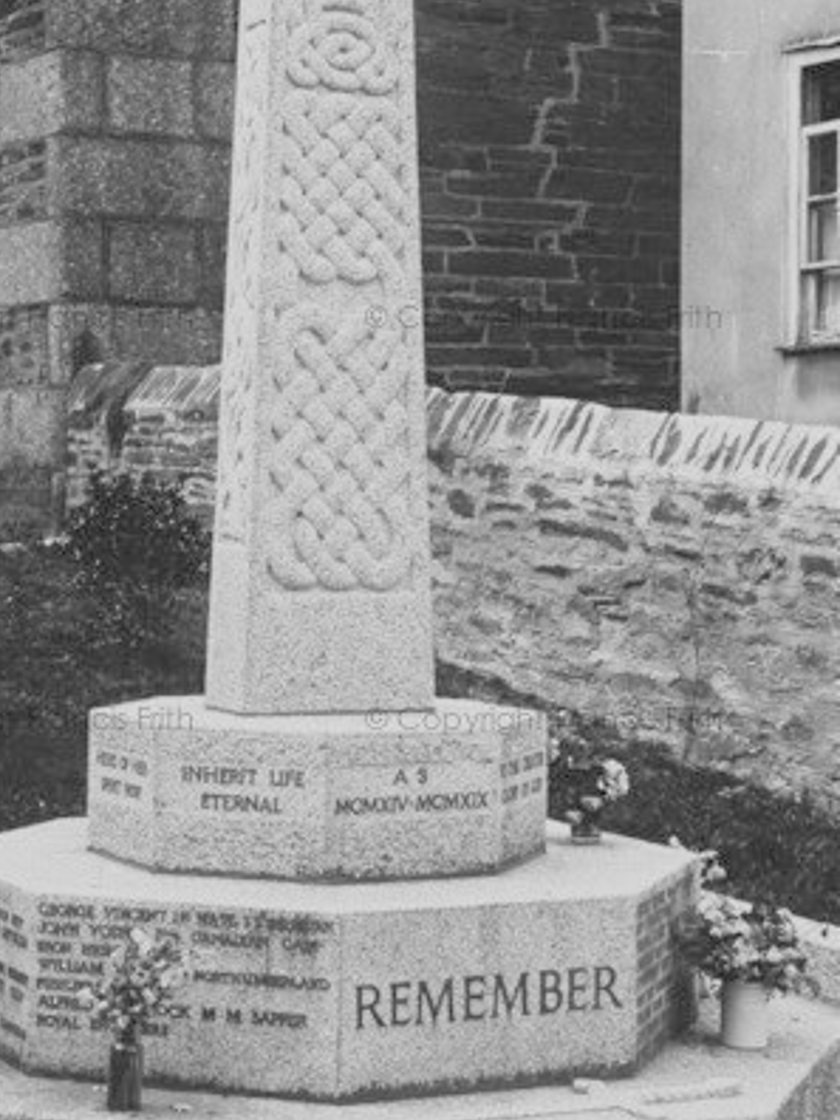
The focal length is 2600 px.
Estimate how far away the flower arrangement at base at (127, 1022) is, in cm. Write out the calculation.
Edges: (174, 939), (108, 1110)
Actual span ≈ 38.3 cm
Apparent span = √((174 - 108)² + (1110 - 939)²) = 183 px
Distance = focal length × actual span / apparent span = 2600 × 38.3 / 183 = 544.2 cm
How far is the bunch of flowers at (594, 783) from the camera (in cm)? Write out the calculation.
Edges: (578, 737), (578, 841)
Actual span ≈ 26.8 cm
Apparent span = 841 - 737 = 104 px
Distance = focal length × actual span / apparent span = 2600 × 26.8 / 104 = 670.0 cm
